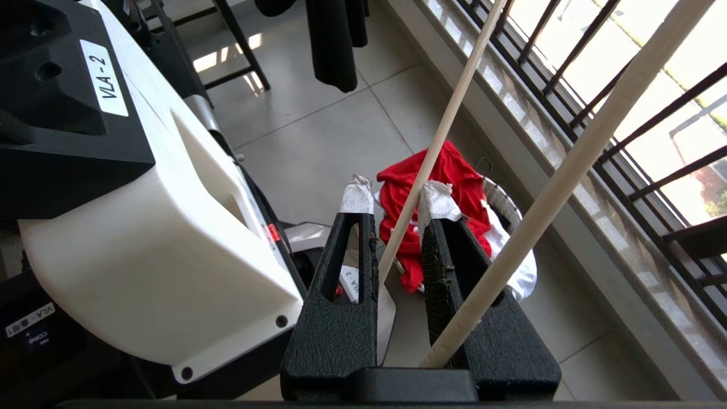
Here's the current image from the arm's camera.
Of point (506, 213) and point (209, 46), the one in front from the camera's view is point (506, 213).
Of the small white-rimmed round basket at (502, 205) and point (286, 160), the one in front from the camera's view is the small white-rimmed round basket at (502, 205).
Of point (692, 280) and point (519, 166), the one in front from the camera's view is point (692, 280).
